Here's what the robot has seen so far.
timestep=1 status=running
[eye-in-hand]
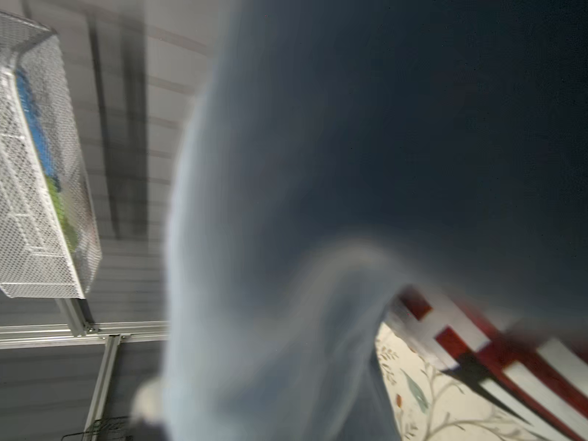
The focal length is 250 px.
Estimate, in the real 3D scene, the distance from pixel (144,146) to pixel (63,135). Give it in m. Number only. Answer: 0.116
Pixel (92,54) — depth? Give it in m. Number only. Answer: 0.292
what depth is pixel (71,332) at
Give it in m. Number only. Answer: 0.689
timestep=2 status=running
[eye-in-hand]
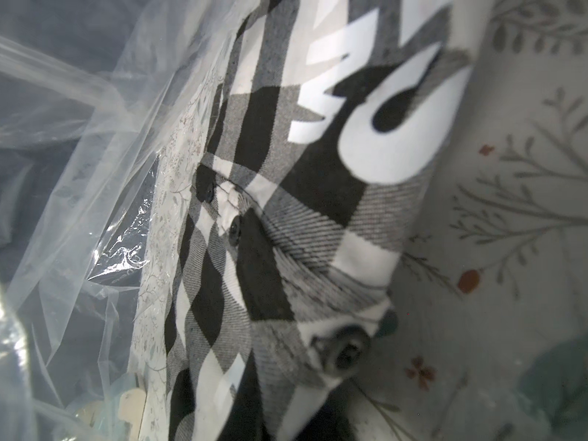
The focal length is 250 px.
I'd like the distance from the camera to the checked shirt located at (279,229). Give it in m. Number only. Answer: 0.091
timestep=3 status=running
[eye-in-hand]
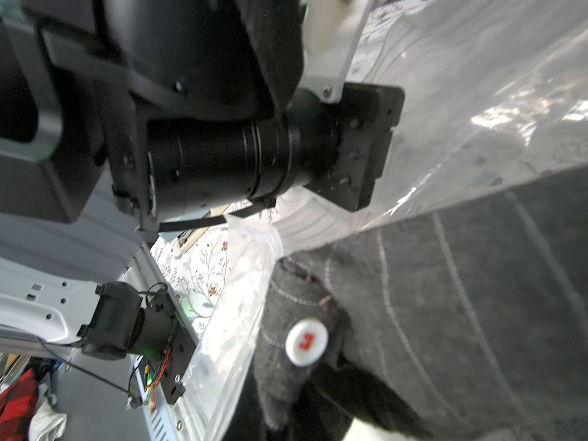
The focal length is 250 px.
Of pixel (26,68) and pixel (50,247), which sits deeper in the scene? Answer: pixel (50,247)
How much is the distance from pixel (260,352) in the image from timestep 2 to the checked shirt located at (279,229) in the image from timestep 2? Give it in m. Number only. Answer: 0.038
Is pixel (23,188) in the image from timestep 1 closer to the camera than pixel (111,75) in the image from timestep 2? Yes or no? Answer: Yes
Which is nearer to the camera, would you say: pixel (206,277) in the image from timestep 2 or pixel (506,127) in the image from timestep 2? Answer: pixel (506,127) in the image from timestep 2
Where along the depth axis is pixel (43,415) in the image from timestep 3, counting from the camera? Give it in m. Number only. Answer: 0.457
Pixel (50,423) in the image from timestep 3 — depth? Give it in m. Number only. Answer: 0.441
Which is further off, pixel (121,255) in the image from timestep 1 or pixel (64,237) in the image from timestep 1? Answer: pixel (121,255) in the image from timestep 1
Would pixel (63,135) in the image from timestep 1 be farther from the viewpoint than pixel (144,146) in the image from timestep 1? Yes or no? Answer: No
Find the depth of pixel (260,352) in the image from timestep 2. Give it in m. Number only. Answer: 0.072
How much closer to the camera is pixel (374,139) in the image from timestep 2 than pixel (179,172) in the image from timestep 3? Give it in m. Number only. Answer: 0.031
